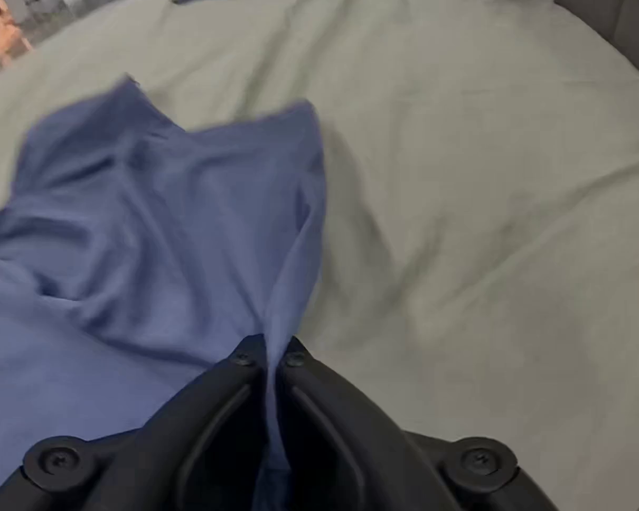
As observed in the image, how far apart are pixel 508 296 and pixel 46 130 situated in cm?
37.6

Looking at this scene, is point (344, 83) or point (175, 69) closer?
point (344, 83)

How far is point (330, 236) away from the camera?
0.17 m

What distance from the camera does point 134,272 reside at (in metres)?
0.15

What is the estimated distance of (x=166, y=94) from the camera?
0.23 m

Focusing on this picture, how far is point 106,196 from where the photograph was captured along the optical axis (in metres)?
0.17

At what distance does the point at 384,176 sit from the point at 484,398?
0.459 ft

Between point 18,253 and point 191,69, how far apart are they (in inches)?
9.45

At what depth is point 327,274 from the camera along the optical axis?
160 mm

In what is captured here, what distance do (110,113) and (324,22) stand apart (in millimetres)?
253

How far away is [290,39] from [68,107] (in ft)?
0.78

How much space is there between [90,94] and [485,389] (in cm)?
45.9

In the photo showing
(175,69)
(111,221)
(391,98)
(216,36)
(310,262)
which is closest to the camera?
(310,262)

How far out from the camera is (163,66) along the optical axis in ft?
0.84

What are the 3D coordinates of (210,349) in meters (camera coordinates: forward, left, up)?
(0.135, 0.051, -0.047)

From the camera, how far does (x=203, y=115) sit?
0.695ft

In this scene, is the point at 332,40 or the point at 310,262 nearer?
the point at 310,262

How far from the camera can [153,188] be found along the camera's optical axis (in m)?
0.17

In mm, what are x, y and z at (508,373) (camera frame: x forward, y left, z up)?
(135, -101, -64)

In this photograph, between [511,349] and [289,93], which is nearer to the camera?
[511,349]

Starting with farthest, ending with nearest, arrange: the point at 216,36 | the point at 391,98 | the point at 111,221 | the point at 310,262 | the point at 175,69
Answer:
1. the point at 216,36
2. the point at 175,69
3. the point at 391,98
4. the point at 111,221
5. the point at 310,262

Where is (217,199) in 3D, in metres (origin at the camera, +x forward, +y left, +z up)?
(0.166, 0.060, 0.032)

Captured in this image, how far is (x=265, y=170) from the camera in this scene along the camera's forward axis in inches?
6.75
